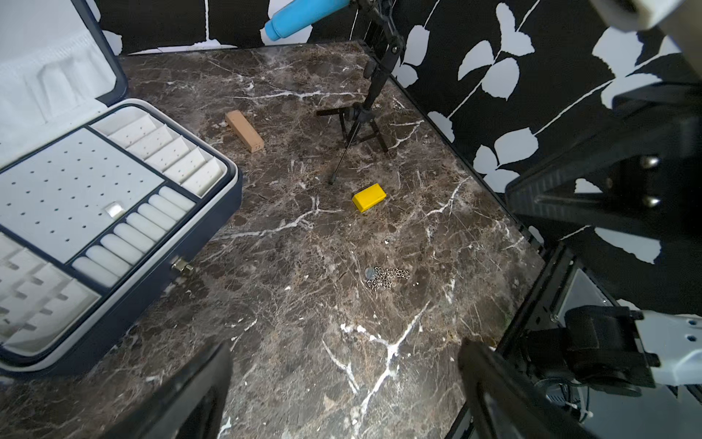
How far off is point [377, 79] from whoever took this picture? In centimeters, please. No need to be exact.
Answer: around 36 cm
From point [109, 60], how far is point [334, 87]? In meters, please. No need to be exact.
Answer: around 0.39 m
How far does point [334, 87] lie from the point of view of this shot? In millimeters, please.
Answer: around 560 mm
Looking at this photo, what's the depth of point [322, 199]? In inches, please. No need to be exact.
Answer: around 16 in
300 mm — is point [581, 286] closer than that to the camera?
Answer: no
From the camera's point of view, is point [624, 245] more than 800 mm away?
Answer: no
